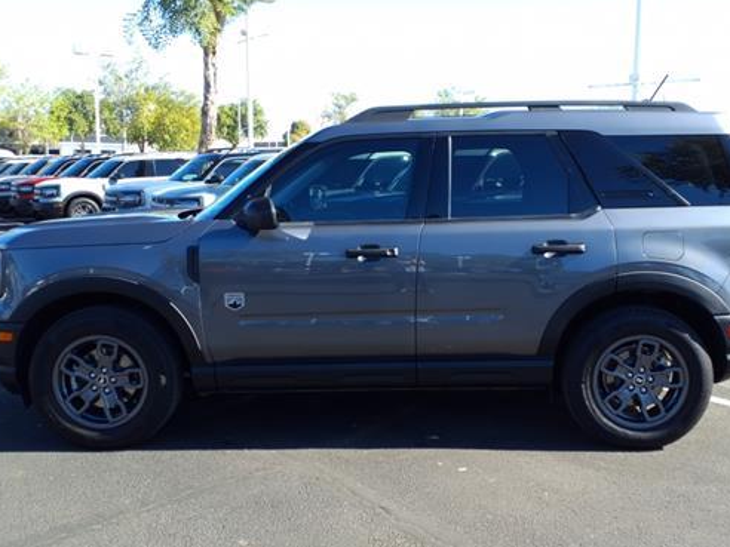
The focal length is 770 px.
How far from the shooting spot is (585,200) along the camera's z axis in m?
4.37

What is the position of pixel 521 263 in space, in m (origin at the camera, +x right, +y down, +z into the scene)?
(0.88, -0.06, 4.27)

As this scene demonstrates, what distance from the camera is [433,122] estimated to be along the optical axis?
14.9ft

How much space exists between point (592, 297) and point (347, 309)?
1.39 m

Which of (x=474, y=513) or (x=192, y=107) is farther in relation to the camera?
(x=192, y=107)

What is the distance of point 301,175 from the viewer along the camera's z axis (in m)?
4.51

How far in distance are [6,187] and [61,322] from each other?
19164 millimetres

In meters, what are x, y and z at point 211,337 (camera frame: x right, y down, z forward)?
(-0.88, 0.37, 4.45)

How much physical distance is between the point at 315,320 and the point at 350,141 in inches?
42.4

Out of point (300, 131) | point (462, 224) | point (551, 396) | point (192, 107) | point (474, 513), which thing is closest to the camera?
point (474, 513)

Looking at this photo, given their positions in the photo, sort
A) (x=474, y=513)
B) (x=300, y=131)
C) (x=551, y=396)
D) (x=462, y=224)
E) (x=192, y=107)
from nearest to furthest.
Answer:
(x=474, y=513) < (x=462, y=224) < (x=551, y=396) < (x=192, y=107) < (x=300, y=131)

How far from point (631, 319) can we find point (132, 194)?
12.4 metres

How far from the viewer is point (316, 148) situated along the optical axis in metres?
4.52

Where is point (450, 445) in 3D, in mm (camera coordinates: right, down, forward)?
(512, 1031, 4575)

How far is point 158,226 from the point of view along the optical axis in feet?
15.1

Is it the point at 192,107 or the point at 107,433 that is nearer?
the point at 107,433

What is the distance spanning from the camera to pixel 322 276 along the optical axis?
4326mm

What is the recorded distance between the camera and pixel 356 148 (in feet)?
14.8

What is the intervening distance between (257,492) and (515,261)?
1868mm

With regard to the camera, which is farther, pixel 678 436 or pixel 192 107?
pixel 192 107

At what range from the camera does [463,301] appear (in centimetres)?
432

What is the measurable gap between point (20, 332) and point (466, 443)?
8.84 ft

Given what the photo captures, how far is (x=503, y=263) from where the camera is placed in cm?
427
